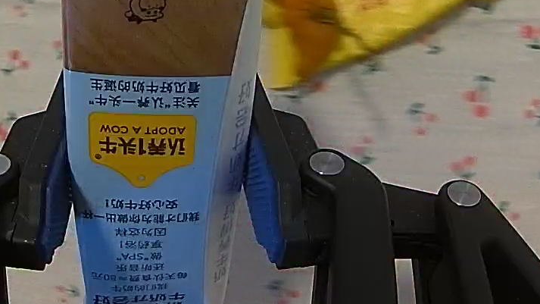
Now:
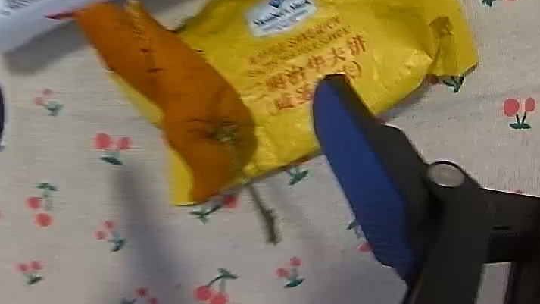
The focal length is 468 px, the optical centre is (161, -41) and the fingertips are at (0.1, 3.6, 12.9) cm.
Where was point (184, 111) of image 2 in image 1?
out of view
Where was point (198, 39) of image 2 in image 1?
out of view
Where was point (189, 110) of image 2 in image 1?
out of view
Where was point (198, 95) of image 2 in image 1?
out of view
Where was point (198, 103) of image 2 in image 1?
out of view
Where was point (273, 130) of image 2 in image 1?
[357, 25]
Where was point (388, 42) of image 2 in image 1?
out of view
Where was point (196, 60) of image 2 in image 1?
out of view
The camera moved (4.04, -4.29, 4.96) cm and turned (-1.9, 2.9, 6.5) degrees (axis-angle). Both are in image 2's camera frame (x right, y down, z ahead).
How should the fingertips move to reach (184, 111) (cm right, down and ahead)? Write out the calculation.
In image 1: out of view, so can't triangulate
Estimated depth ≈ 13.9 cm
Right of the camera ≈ 0.7 cm
Down from the camera ≈ 4.7 cm
Offset = (right, down, depth) - fingertips = (0.7, 4.7, 13.9) - (0.1, 3.6, 12.9) = (0.6, 1.1, 1.0) cm
Between the fingers? maybe
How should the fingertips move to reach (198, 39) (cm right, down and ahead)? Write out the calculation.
In image 1: out of view, so can't triangulate
Estimated depth ≈ 15.8 cm
Right of the camera = (x - centre x) · depth / focal length = (198 - 161) · 15.8 / 468 = 1.2 cm
Down from the camera = (y - centre y) · depth / focal length = (39 - (-41)) · 15.8 / 468 = 2.7 cm
Offset = (right, down, depth) - fingertips = (1.2, 2.7, 15.8) - (0.1, 3.6, 12.9) = (1.1, -0.9, 2.9) cm
Between the fingers? no
